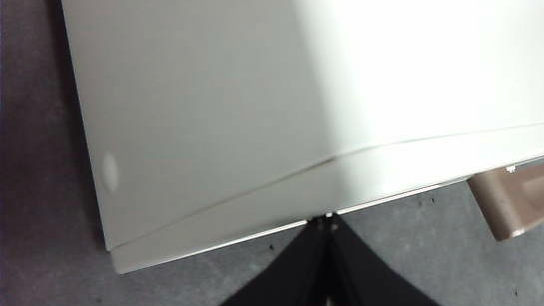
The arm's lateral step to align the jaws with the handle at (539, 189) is 0.091 m right.
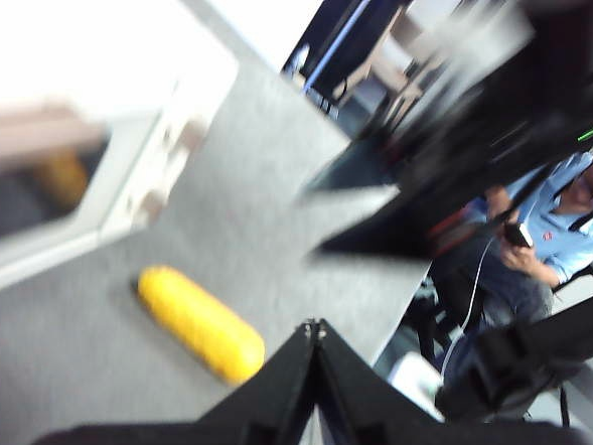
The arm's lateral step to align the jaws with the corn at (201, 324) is 0.100 m left.
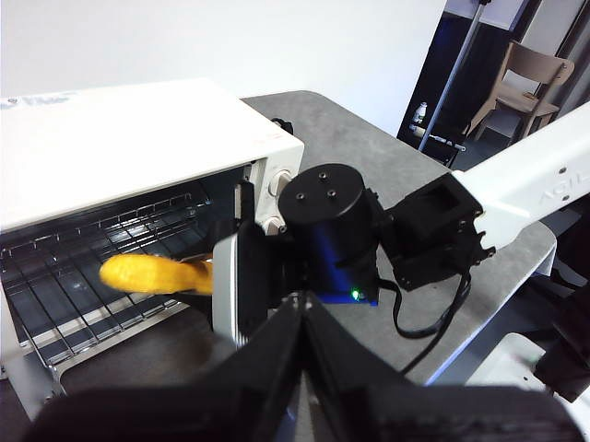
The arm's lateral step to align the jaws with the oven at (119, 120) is 0.201 m left.
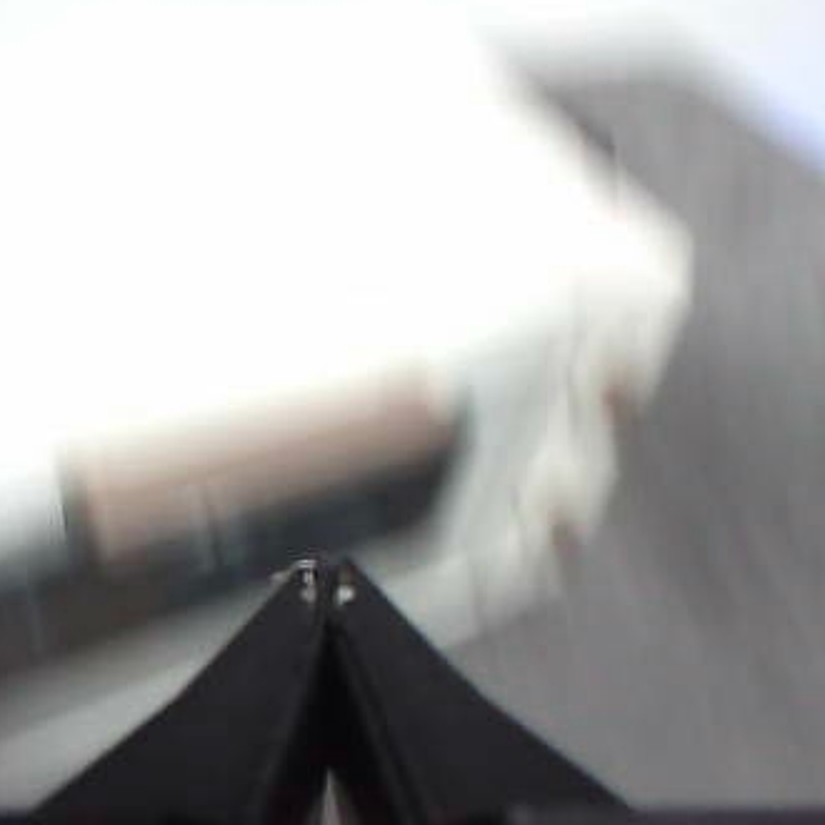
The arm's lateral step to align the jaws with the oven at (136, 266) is 0.069 m left.
